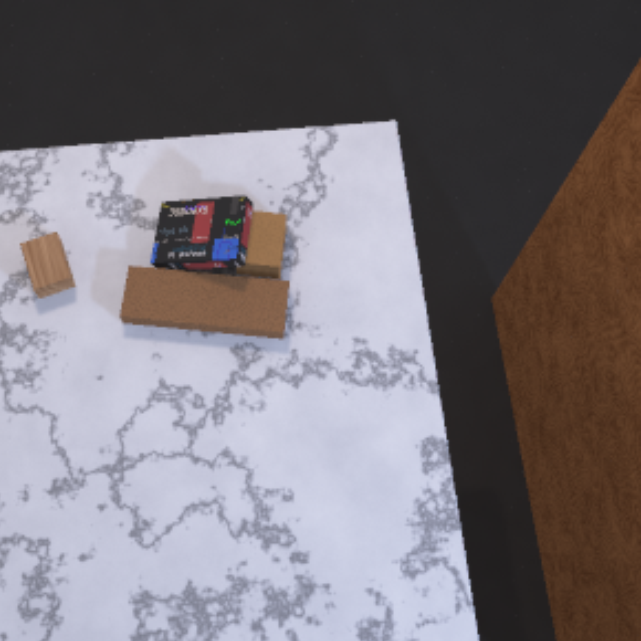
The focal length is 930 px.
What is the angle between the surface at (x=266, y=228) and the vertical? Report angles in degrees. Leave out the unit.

90

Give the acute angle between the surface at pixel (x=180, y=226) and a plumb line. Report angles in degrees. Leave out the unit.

67

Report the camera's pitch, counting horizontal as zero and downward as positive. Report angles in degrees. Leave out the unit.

72

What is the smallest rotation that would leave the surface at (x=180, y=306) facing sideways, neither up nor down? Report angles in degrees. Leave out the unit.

90

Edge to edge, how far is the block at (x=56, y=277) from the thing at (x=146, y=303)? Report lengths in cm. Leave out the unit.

5.9

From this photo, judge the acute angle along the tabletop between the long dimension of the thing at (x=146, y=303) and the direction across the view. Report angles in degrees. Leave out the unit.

5

